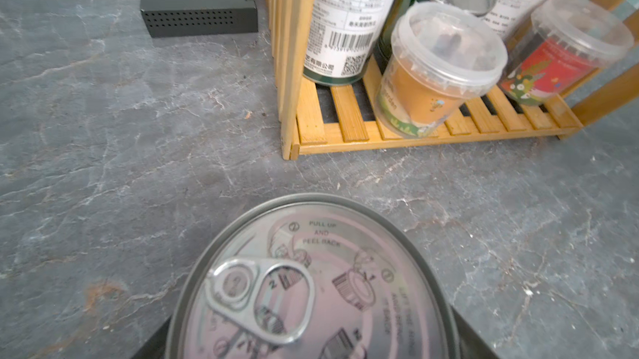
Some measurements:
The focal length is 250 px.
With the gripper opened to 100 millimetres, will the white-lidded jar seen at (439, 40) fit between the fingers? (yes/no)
yes

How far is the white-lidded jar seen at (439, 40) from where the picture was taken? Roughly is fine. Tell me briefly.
The depth is 155 millimetres.

